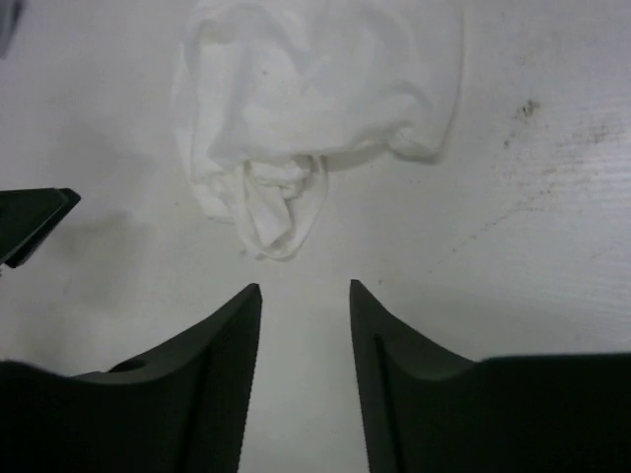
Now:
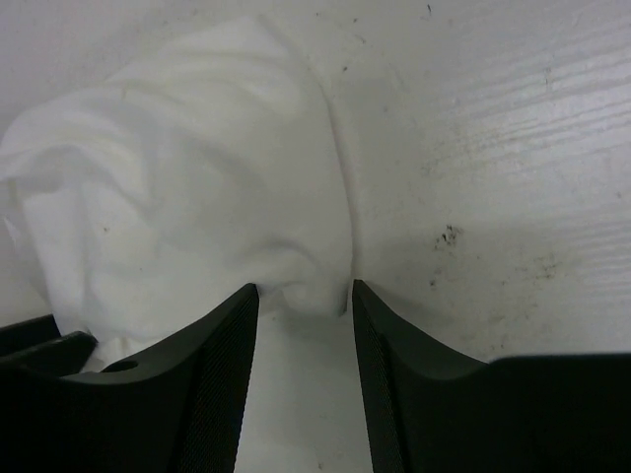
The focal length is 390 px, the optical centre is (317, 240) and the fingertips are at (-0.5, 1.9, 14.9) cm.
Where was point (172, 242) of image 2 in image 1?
[316, 85]
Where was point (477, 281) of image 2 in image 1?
[541, 143]
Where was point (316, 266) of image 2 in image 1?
[426, 114]
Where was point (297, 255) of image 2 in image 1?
[414, 102]
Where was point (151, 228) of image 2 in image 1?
[301, 76]
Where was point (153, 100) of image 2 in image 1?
out of view
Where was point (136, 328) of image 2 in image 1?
[271, 145]
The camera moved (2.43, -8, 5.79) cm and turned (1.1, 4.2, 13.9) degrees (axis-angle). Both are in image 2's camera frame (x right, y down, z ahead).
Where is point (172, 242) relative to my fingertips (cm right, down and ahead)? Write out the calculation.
Same point in image 1: (316, 85)
Lens distortion: small
With the camera's turn undone = (316, 85) rotated by (-1.1, -4.2, -13.9) degrees = (251, 101)
Parallax in y = 101 − 242 = -141 px
Pixels from centre = 101 − 240 = -139 px
Depth = (focal length × move down − pixels from centre × move ahead) ÷ parallax = (390 × (-8) − (-139) × 5.79) ÷ (-141) = (-3120 − (-804.81)) ÷ (-141) = -2315.19 ÷ (-141) = 16.4 cm
Right of the camera = (x − centre x) × depth ÷ focal length = (172 − 317) × 16.4 ÷ 390 = -6.1 cm
Down from the camera = (y − centre y) × depth ÷ focal length = (242 − 240) × 16.4 ÷ 390 = 0.1 cm
From the fingertips = (right, down, depth) − fingertips = (-6.1, 0.1, 16.4) − (-0.5, 1.9, 14.9) = (-5.6, -1.8, 1.5) cm
If I closed now, would that point be between the fingertips? no
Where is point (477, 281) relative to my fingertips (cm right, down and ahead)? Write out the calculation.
Same point in image 1: (541, 143)
Lens distortion: small
With the camera's turn undone = (541, 143) rotated by (-1.1, -4.2, -13.9) degrees = (476, 109)
Parallax in y = 109 − 281 = -172 px
Pixels from centre = 109 − 240 = -131 px
Depth = (focal length × move down − pixels from centre × move ahead) ÷ parallax = (390 × (-8) − (-131) × 5.79) ÷ (-172) = (-3120 − (-758.49)) ÷ (-172) = -2361.51 ÷ (-172) = 13.7 cm
Right of the camera = (x − centre x) × depth ÷ focal length = (477 − 317) × 13.7 ÷ 390 = 5.6 cm
Down from the camera = (y − centre y) × depth ÷ focal length = (281 − 240) × 13.7 ÷ 390 = 1.4 cm
From the fingertips = (right, down, depth) − fingertips = (5.6, 1.4, 13.7) − (-0.5, 1.9, 14.9) = (6.1, -0.5, -1.2) cm
If I closed now, would that point be between the fingertips? no
